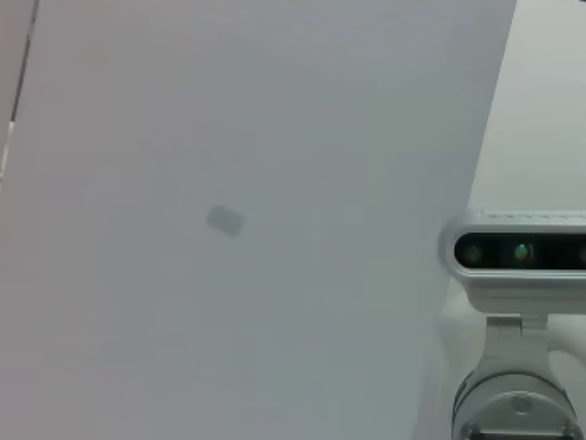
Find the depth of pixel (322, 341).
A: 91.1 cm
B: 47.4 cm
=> A
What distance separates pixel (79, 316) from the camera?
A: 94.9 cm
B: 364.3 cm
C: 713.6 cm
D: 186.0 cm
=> A
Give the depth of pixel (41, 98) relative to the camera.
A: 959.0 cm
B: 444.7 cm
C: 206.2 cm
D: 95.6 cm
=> D
